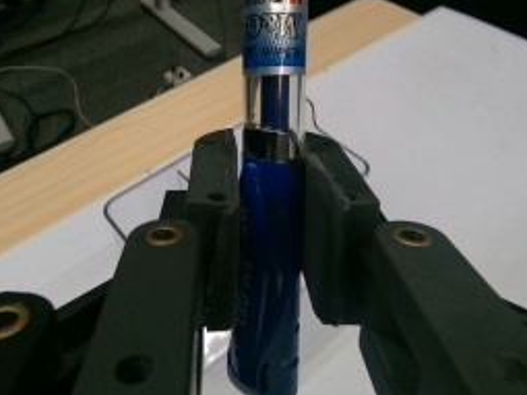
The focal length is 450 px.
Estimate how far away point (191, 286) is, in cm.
6.3
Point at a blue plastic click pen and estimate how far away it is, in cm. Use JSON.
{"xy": [263, 348], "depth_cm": 10.0}
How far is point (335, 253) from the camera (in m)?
0.083
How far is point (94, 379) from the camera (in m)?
0.048
